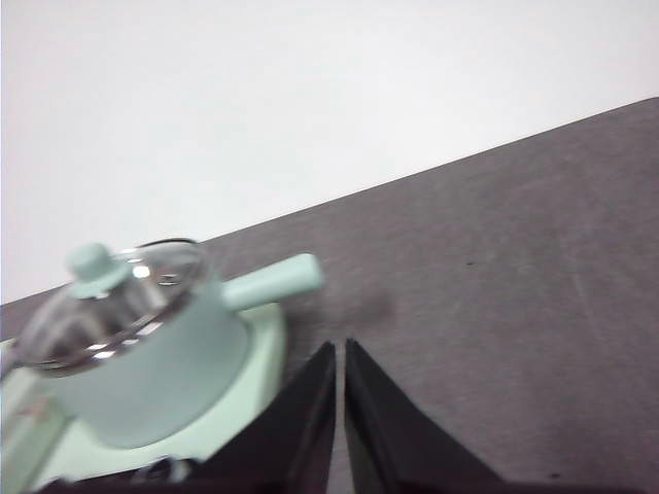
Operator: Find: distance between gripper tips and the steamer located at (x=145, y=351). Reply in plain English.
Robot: The gap between the jaw tips and the steamer located at (x=145, y=351) is about 24.3 centimetres.
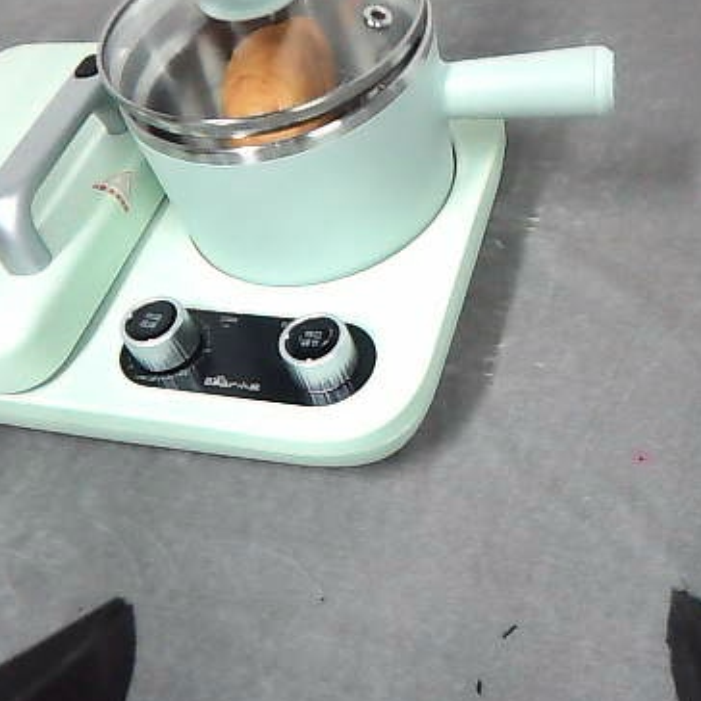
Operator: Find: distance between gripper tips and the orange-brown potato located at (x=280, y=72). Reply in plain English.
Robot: The gap between the jaw tips and the orange-brown potato located at (x=280, y=72) is about 35.2 centimetres.
